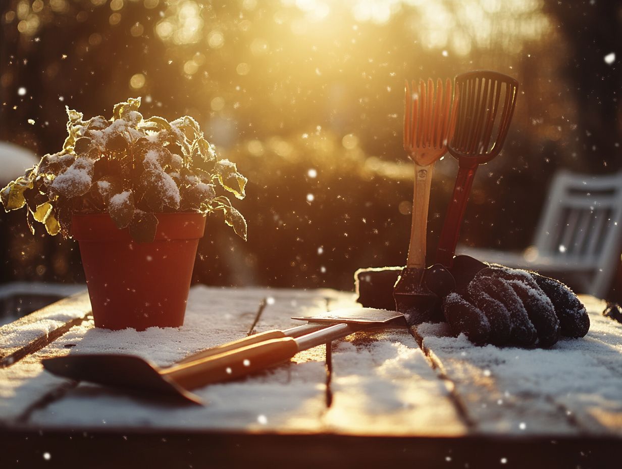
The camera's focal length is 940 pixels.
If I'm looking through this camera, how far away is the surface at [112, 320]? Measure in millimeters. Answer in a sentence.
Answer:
Seen from the camera, the surface at [112, 320] lies at a depth of 981 millimeters.
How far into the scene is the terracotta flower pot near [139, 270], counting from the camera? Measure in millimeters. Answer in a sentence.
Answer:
In camera coordinates, the terracotta flower pot near [139, 270] has a depth of 977 millimeters.
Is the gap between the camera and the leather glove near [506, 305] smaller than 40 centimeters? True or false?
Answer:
False
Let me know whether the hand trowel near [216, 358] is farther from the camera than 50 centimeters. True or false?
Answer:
True
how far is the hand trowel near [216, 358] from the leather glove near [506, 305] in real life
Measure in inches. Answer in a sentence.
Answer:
The distance of the leather glove near [506, 305] from the hand trowel near [216, 358] is about 11 inches.
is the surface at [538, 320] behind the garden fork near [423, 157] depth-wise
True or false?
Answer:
False
